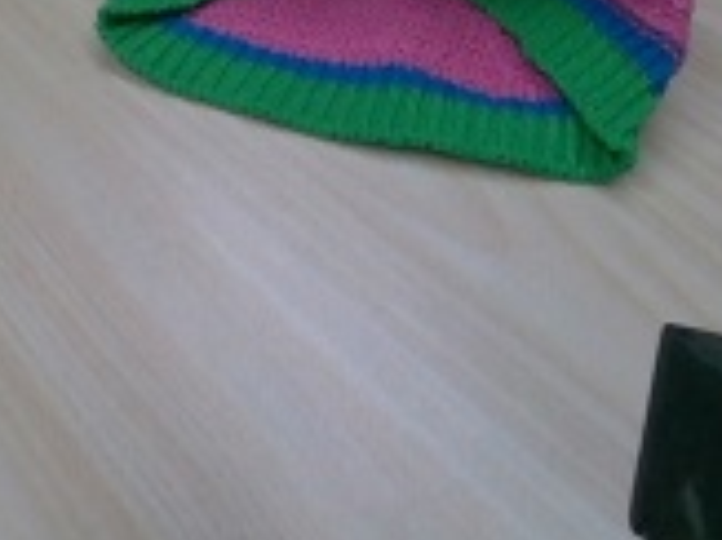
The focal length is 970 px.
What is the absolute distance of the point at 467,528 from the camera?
0.189m

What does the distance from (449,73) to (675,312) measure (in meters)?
0.081

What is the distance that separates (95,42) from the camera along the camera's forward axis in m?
0.259

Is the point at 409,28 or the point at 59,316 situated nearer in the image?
the point at 59,316

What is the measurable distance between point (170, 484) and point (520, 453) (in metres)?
0.070

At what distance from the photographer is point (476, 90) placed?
0.826 feet

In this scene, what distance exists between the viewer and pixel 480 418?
20.3cm

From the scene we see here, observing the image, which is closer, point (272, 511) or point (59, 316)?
point (272, 511)

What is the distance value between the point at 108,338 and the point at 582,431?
101mm

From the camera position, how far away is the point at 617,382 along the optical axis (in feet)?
0.691

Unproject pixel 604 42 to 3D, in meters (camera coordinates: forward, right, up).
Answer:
(0.251, 0.058, 0.056)

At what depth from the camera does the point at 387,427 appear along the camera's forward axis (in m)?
0.200

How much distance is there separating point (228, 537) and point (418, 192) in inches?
3.77

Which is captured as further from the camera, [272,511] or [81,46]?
[81,46]

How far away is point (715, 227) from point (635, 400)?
0.051 meters

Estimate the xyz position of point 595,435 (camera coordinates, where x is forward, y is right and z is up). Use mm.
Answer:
(203, 46, -34)

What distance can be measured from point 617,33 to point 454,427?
11.1cm

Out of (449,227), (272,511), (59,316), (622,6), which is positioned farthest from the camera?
(622,6)

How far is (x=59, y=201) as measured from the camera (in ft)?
0.744

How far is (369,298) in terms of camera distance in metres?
0.218

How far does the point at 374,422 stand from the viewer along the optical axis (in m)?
0.200

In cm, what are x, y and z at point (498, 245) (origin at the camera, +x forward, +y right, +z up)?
(22.9, 3.0, 0.5)

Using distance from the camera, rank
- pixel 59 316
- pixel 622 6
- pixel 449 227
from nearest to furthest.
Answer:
1. pixel 59 316
2. pixel 449 227
3. pixel 622 6
